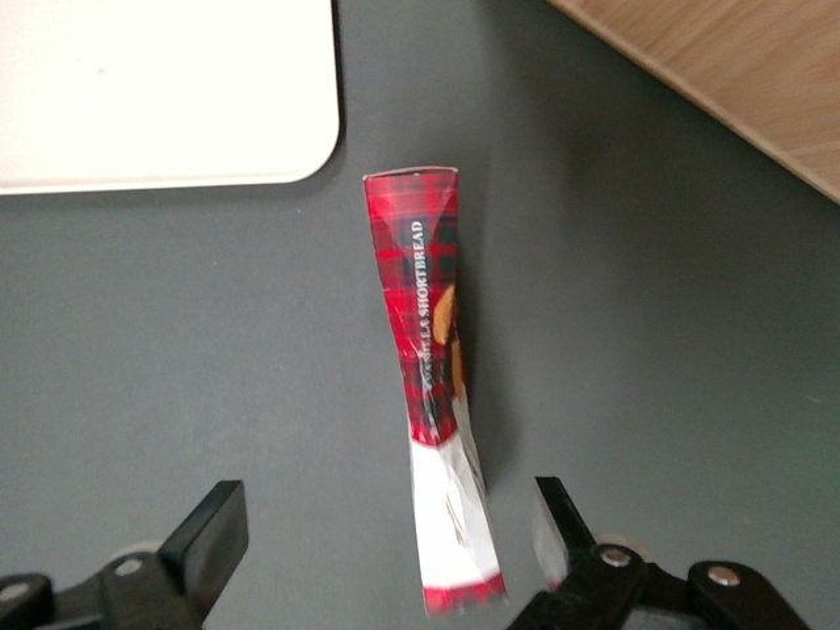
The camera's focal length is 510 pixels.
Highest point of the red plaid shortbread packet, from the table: 11.0 cm
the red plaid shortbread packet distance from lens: 21.5 cm
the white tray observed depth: 29.2 cm
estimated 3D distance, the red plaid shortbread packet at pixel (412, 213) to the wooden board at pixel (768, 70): 19.7 cm
